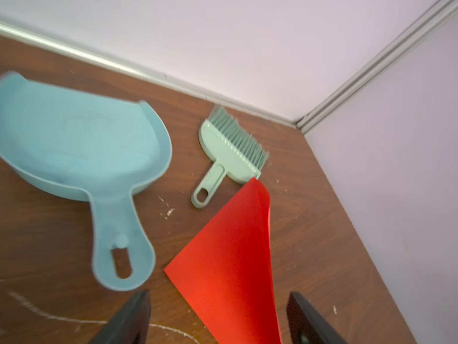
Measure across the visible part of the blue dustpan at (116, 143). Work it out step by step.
Actual size ≈ 14.0 cm
Endpoints: (53, 194), (155, 112)
Size in pixels = √((155 − 53)² + (194 − 112)²) = 131 px
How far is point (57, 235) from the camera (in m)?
0.153
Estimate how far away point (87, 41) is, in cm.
25.8
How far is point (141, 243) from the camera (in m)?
0.144
